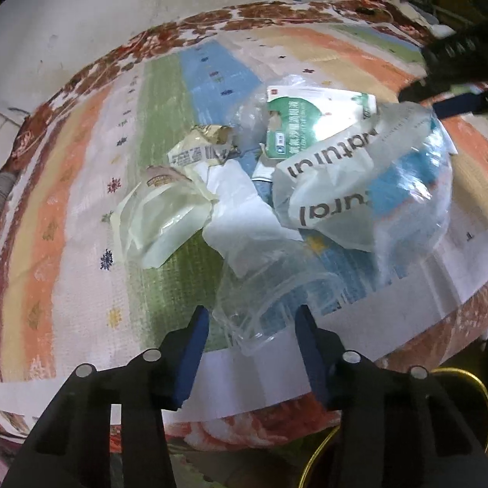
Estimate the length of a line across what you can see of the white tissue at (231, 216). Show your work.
True size: about 5.5 cm
Endpoints: (205, 240), (258, 194)
Size in pixels = sqrt((258 - 205)^2 + (240 - 194)^2) = 70 px
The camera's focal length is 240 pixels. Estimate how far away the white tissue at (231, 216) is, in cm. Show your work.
Distance = focal length * true size / size in pixels = 240 * 5.5 / 70 = 18.9 cm
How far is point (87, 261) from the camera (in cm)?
21.7
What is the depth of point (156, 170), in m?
0.159
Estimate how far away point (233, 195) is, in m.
0.190
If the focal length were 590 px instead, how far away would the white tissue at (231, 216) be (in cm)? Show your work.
Distance = focal length * true size / size in pixels = 590 * 5.5 / 70 = 46.4 cm
